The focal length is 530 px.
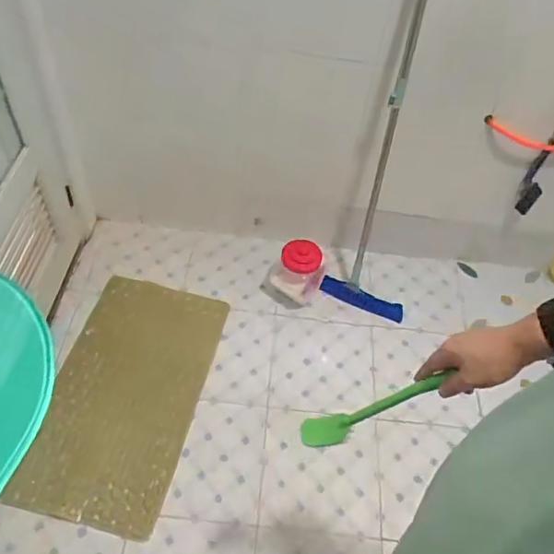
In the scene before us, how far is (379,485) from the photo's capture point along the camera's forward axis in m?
1.366

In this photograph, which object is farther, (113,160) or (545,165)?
(113,160)

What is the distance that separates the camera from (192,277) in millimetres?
1726

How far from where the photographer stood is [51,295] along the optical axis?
5.104 ft

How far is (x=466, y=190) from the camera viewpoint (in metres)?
1.529

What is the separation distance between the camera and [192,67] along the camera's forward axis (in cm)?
113.9

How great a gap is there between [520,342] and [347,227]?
135.5 centimetres

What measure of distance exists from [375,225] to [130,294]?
793 millimetres

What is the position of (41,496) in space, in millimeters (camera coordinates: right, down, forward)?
(-576, 534, 1323)

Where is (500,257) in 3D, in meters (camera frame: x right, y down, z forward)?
(0.706, -0.062, 1.678)

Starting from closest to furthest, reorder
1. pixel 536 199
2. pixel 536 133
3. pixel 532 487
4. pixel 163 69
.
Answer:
pixel 532 487 < pixel 163 69 < pixel 536 133 < pixel 536 199

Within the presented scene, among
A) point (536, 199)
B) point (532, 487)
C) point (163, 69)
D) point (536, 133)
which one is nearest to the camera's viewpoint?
point (532, 487)

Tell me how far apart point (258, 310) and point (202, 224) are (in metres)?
0.415

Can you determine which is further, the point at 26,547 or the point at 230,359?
the point at 230,359

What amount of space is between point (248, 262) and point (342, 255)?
31.0cm

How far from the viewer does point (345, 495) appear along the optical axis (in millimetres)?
1349

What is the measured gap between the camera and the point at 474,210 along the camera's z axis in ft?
5.168

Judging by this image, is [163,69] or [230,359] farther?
[230,359]

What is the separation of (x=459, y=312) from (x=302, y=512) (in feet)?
2.473

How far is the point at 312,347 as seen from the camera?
1609 millimetres

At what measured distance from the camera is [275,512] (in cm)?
132.3

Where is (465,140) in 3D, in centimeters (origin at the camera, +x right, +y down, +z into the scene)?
(49.4, -35.7, 137.8)

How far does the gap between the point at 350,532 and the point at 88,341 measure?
0.892 meters
